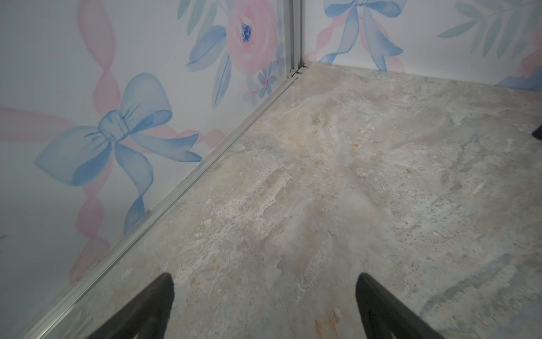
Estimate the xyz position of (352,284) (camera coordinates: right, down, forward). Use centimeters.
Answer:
(7.0, 8.4, 15.4)

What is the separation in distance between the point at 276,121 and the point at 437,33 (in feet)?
0.971

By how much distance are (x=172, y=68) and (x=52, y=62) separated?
11.1 cm

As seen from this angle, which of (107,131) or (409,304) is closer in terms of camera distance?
(409,304)

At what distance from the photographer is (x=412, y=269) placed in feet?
0.508

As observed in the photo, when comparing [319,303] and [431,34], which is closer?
[319,303]

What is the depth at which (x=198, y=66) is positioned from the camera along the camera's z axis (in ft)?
0.903

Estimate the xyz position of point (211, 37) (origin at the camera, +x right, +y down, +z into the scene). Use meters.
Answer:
(-0.082, -0.187, 0.279)

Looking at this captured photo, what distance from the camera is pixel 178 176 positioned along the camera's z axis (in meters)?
0.309

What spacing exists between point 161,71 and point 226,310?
258 millimetres

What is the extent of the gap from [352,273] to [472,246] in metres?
0.104

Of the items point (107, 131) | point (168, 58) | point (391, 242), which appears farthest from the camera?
point (168, 58)

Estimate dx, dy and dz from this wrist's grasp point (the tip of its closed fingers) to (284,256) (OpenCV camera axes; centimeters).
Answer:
(1.7, 2.0, 8.1)

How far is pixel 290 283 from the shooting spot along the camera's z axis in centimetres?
16.1

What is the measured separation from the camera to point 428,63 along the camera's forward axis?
33.7 centimetres

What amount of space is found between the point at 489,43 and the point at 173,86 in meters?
0.466

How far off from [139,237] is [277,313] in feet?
0.544

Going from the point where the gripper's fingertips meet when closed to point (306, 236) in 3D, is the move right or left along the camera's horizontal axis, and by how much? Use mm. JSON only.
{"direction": "right", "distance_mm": 39}

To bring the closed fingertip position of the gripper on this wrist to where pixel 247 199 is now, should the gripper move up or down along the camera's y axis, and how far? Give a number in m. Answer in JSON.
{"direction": "up", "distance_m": 0.023}

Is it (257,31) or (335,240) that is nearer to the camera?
(335,240)

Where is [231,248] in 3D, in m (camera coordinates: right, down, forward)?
(-0.034, 0.068, 0.187)

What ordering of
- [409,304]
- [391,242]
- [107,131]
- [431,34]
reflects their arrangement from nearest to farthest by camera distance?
1. [409,304]
2. [391,242]
3. [107,131]
4. [431,34]

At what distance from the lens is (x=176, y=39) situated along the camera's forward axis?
9.40 inches

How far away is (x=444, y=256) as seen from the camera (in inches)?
6.21

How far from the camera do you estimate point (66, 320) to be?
168mm

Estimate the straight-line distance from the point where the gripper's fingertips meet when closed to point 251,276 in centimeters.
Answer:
8.4

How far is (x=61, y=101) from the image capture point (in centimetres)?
17.4
